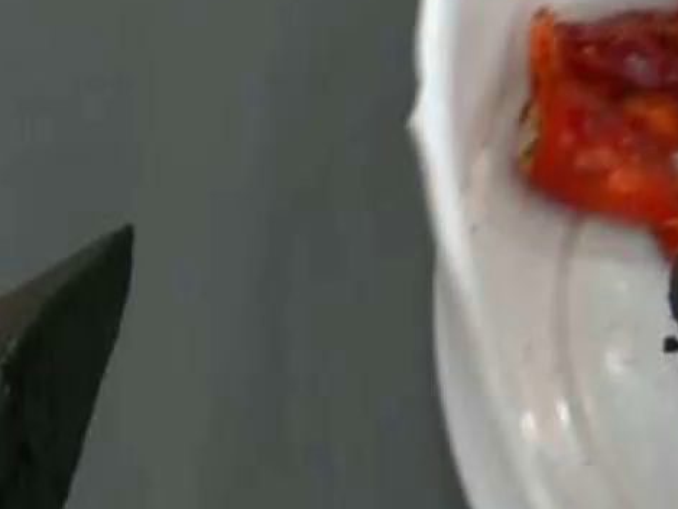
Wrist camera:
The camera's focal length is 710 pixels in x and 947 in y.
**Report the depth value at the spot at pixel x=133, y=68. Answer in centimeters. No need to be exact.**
24cm.

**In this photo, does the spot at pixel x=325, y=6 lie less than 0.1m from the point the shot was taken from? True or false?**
False.

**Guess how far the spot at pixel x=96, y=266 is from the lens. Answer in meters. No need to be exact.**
0.11m.

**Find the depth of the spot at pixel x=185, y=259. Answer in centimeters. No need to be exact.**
22cm.

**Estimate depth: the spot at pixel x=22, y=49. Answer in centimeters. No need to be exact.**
24cm.

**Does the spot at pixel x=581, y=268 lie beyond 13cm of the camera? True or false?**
True.

